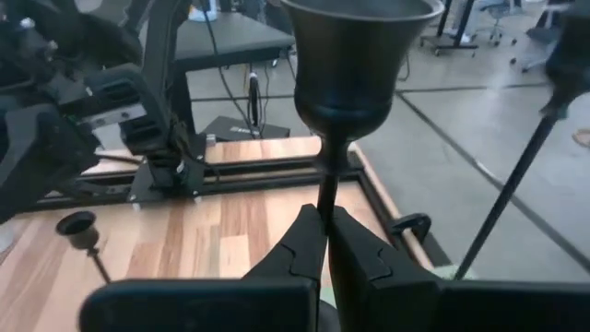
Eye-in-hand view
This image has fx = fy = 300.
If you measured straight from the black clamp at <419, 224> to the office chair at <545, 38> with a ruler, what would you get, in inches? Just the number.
191.1
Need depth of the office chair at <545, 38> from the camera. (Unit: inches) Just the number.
151.5
